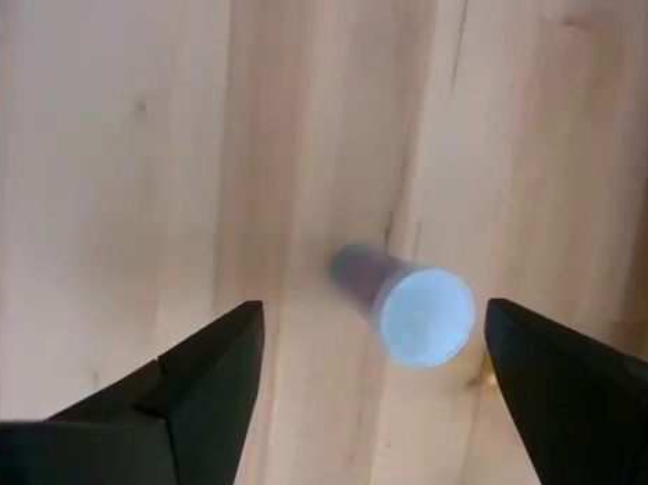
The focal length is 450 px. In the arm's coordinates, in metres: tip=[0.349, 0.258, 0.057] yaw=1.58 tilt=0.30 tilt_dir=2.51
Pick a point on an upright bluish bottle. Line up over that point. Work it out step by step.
Upright bluish bottle: pixel (416, 313)
Going straight down, the gripper lands at: (384, 320)
Gap right in the image ≈ 0.008 m
Gap up in the image ≈ 0.002 m
Image right, in the arm's axes = (cos(yaw), sin(yaw)) = (cos(1.58), sin(1.58)) = (-0.009, 1.000)
Image up, in the arm's axes = (-sin(yaw), cos(yaw)) = (-1.000, -0.009)
Move = gap right × image right + gap up × image up = 0.008 × (-0.009, 1.000) + 0.002 × (-1.000, -0.009) = (-0.002, 0.008) m
Goal = tip + move = (0.349, 0.258) + (-0.002, 0.008) = (0.347, 0.266) m
Distance to move = √((-0.002)² + 0.008²) = 0.008 m
Lined up to begin with (within 0.02 m)? 0.008 < 0.02, so yes
